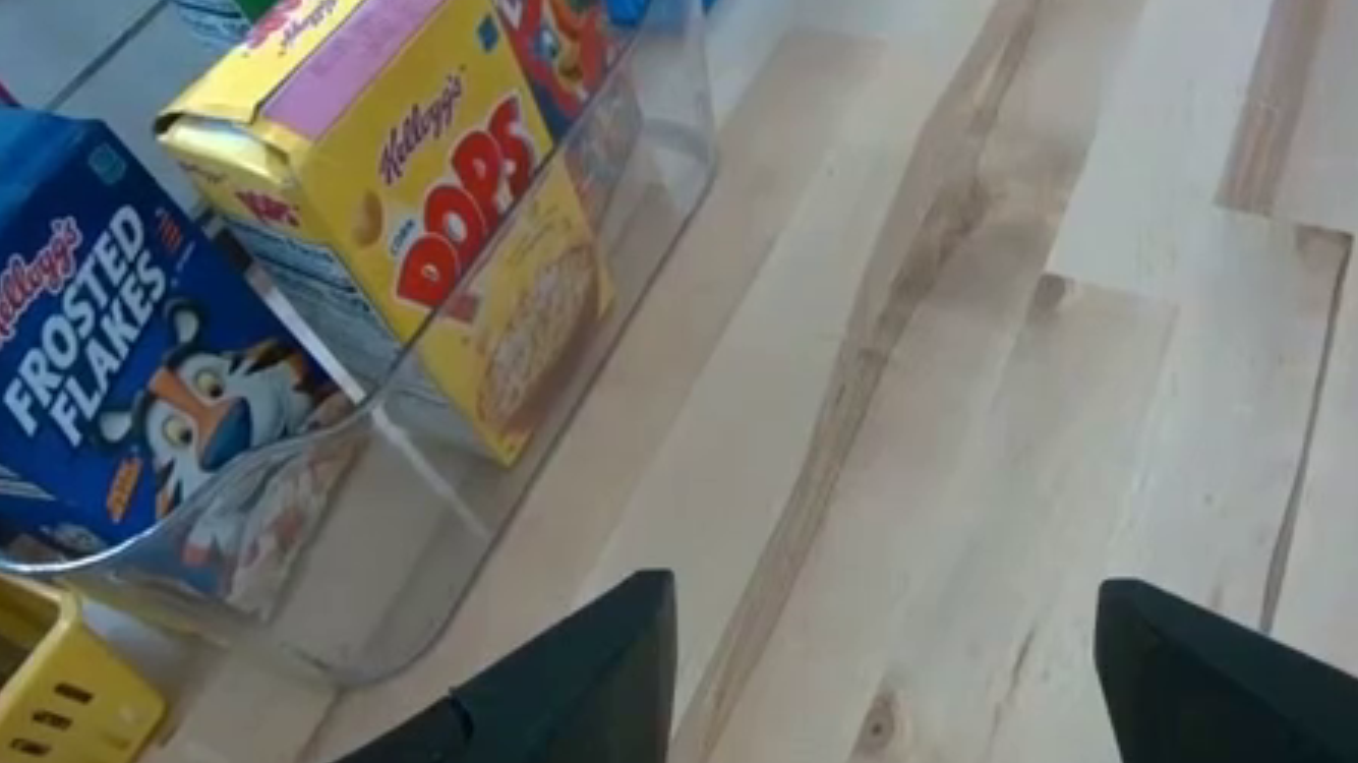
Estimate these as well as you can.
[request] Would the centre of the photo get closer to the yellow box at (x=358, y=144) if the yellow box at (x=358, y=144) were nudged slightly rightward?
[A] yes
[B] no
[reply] A
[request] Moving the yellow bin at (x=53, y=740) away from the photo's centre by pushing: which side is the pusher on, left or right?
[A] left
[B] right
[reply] B
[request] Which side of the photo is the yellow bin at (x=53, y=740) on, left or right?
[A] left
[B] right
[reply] A
